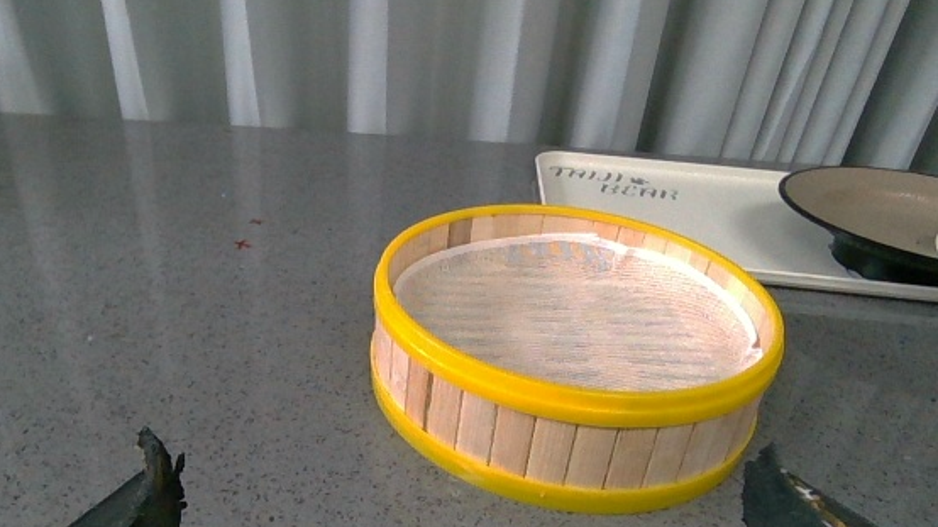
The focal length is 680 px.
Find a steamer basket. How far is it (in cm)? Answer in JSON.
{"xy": [562, 446], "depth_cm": 29.5}
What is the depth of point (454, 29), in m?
0.769
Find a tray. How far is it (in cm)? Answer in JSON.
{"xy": [728, 209], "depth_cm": 67.5}
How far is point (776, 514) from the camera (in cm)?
9.2
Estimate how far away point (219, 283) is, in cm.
48.4
